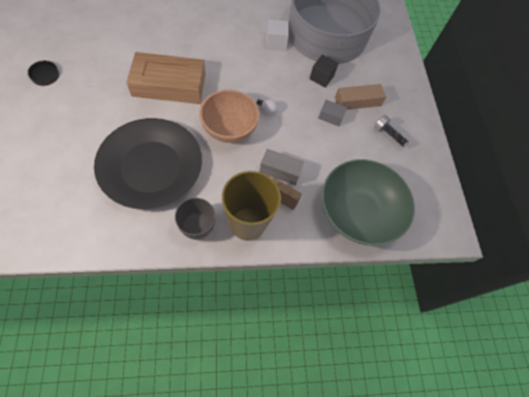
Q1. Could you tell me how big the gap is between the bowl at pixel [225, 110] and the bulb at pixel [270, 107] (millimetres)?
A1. 25

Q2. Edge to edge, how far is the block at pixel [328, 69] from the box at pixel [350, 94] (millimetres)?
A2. 27

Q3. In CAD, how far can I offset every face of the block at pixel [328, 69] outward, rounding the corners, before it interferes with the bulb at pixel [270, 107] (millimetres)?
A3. 101

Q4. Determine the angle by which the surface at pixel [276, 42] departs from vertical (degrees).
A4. 0

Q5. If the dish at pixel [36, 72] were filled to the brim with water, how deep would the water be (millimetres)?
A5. 10

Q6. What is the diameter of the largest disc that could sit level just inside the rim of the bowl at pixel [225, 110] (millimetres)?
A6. 93

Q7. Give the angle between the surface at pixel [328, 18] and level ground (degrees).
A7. 0

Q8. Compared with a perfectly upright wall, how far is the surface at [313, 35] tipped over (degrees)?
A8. 1

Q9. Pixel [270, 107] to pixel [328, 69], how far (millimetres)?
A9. 138

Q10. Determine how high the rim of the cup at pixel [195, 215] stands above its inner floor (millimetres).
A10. 42

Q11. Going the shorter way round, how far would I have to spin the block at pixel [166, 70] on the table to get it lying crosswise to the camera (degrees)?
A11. 4

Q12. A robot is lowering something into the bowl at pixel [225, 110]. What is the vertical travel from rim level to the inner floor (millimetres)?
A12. 40

